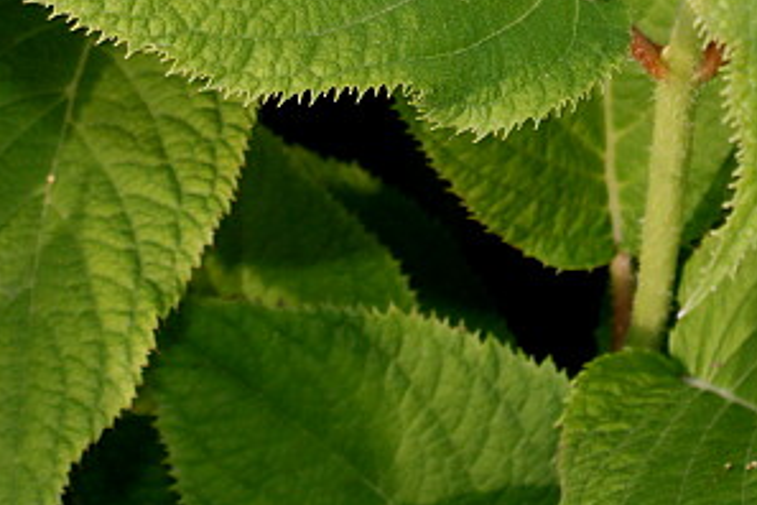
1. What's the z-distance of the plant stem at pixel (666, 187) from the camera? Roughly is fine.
Approximately 21 inches.
